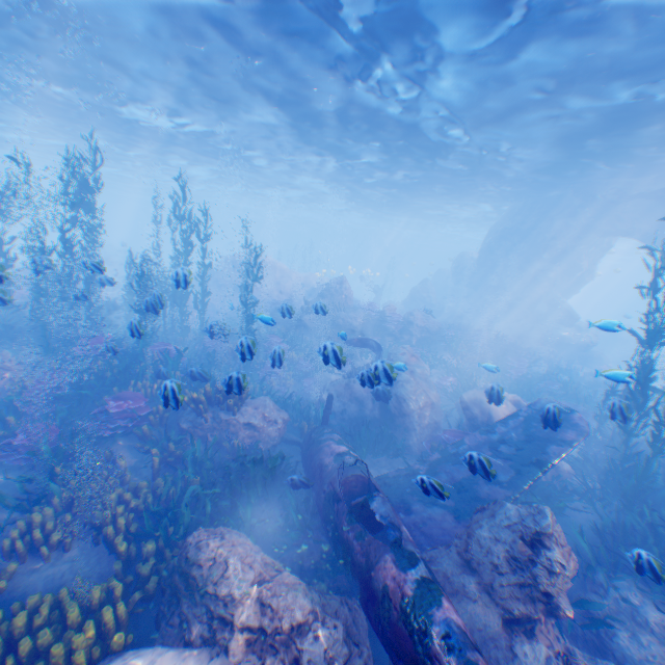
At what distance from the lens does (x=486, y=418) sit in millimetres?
10891

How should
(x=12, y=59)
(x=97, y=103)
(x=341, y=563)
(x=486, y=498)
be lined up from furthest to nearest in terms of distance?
(x=97, y=103), (x=12, y=59), (x=486, y=498), (x=341, y=563)

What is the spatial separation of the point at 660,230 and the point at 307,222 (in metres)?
56.1

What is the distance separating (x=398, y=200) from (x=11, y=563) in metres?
35.9

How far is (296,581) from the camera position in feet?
15.7

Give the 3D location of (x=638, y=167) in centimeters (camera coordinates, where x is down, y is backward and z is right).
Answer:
(-895, -1808, 1664)

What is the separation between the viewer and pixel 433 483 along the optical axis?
5059 mm

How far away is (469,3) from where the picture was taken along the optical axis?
28.6 ft

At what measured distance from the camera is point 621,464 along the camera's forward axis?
9.42 m

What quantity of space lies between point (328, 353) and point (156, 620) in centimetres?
519

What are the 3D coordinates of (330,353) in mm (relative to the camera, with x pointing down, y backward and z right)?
(460, -7176, -34)

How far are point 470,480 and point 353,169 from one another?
23825 mm

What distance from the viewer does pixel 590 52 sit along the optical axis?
9.91 meters

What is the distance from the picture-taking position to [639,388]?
889 centimetres

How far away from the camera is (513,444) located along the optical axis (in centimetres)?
858

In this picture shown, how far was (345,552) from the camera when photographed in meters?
5.51

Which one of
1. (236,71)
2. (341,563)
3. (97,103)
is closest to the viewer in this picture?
(341,563)

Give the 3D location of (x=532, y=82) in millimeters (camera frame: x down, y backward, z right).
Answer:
(-8819, -11734, 7059)

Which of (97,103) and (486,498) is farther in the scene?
(97,103)

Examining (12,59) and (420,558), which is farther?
(12,59)

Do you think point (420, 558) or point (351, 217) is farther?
point (351, 217)

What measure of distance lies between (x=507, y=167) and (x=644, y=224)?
10.1m

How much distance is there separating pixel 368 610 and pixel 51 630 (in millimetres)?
4164
